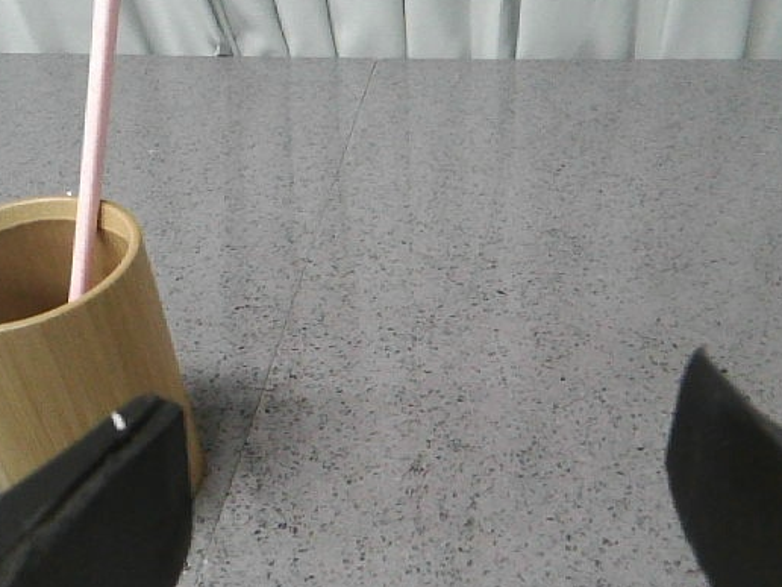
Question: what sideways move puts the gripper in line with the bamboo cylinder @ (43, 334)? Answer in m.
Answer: Left by 0.122m

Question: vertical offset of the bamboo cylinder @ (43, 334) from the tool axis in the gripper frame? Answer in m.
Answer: Down by 0.043m

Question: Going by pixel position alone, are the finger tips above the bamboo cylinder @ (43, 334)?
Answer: No

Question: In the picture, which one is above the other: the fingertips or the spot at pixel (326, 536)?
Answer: The fingertips

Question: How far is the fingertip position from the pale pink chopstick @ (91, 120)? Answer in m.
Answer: 0.215m

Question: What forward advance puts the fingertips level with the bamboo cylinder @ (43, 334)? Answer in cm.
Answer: 11.7cm

